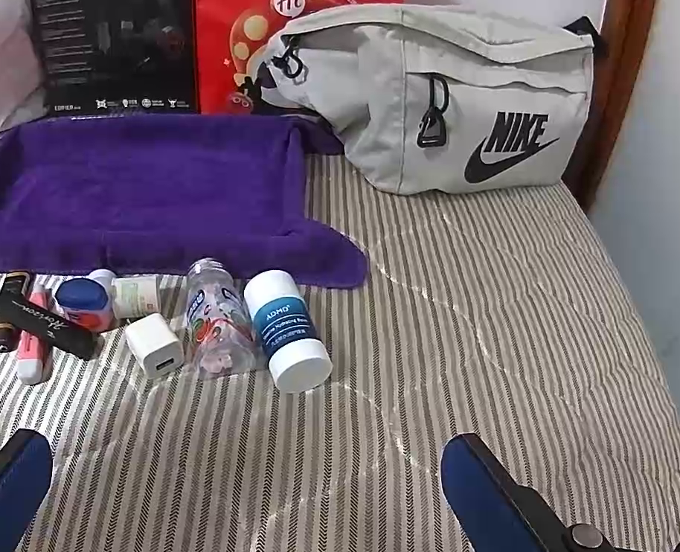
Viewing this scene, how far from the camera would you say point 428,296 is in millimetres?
353

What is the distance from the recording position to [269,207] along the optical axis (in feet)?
1.30

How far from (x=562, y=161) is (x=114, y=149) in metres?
0.52

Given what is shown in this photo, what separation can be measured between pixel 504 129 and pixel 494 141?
1.7 cm

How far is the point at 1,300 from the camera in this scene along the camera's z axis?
0.820ft

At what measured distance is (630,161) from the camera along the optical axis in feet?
1.88

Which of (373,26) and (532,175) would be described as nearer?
(373,26)

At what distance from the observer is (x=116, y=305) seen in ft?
0.90

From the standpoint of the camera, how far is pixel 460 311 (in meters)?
0.35

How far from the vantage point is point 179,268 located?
1.056 ft

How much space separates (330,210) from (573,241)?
267 mm

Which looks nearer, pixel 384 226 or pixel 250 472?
pixel 250 472

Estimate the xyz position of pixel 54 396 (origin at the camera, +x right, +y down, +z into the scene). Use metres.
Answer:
(-0.175, 0.075, 0.237)

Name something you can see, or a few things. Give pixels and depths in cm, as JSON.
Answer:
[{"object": "white-capped blue-labelled bottle", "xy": [286, 333], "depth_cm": 26.3}, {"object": "white cube charger", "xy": [153, 351], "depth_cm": 25.0}]

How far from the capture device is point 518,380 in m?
0.31

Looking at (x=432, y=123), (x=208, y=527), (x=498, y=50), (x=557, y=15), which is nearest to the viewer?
(x=208, y=527)

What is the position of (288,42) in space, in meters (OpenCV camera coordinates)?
(-0.041, -0.228, 0.404)

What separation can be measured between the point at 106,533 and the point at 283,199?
0.29 metres
